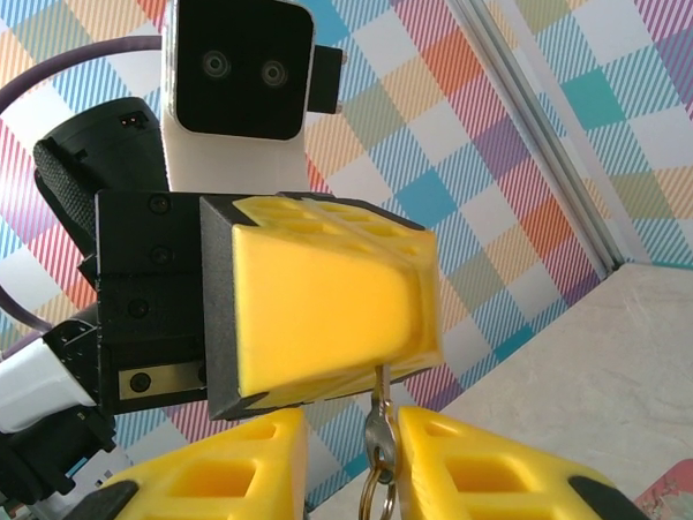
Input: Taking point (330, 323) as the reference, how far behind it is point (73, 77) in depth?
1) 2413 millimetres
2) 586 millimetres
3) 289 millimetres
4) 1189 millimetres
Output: 2
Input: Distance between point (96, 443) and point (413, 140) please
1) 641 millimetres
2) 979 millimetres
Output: 1
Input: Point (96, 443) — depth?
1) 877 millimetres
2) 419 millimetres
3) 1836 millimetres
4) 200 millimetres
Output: 2
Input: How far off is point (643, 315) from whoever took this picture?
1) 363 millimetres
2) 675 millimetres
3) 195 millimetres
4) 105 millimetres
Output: 2
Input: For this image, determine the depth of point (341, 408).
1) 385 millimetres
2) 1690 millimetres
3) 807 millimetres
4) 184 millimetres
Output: 3
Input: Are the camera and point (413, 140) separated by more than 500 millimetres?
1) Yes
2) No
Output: 1
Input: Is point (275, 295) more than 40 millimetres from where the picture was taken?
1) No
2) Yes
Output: 2
